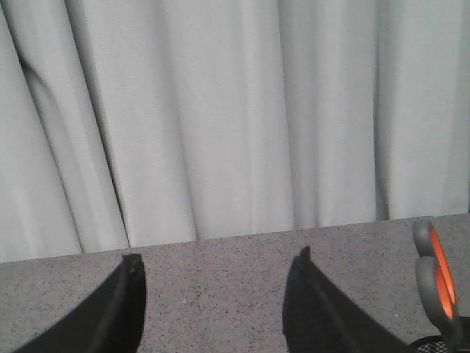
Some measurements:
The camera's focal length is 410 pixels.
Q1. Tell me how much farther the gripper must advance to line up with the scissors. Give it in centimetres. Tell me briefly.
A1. 13.2 centimeters in the pointing direction.

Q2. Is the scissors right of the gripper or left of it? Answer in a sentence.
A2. The answer is right.

